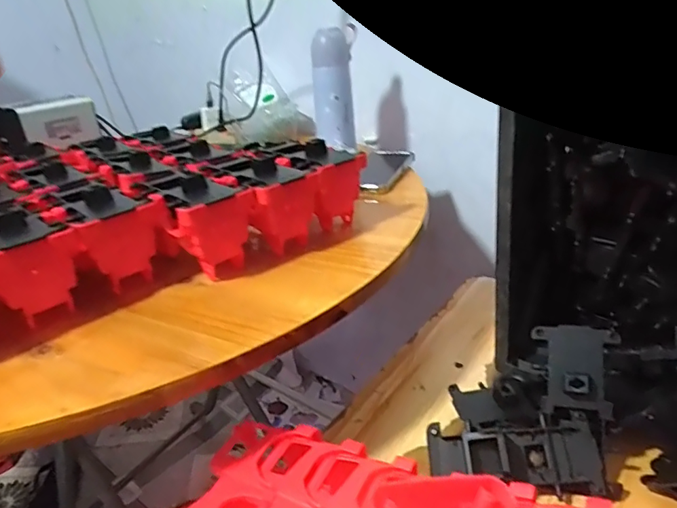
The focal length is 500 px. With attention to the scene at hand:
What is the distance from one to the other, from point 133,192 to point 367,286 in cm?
28.7

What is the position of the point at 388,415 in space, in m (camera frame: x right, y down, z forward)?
(0.058, 0.188, 0.577)

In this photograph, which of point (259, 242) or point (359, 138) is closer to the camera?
point (259, 242)

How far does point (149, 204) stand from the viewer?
497 millimetres

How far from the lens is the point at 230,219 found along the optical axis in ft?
1.624

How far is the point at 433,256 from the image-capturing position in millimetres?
1039

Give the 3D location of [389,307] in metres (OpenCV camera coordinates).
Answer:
(0.111, 0.116, 1.080)

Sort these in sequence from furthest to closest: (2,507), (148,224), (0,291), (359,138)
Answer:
(2,507), (359,138), (148,224), (0,291)

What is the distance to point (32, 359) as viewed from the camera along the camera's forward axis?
0.415m

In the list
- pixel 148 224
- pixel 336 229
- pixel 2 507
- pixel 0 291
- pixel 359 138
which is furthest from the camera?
pixel 2 507

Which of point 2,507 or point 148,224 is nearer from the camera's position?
point 148,224

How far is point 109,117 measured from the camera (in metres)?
1.686

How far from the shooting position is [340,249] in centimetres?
57.2

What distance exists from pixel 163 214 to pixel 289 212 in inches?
5.10

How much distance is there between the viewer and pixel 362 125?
103.3 centimetres

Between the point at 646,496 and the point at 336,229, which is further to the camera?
the point at 336,229

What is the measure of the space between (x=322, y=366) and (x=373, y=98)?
0.748m

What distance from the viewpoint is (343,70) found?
2.754ft

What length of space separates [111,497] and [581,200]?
1.104 metres

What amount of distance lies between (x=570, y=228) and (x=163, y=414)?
1.210 metres

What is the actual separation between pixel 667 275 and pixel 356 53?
0.694m

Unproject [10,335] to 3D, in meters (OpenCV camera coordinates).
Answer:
(-0.294, 0.073, 0.446)

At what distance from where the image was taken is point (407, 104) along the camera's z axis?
0.966 m
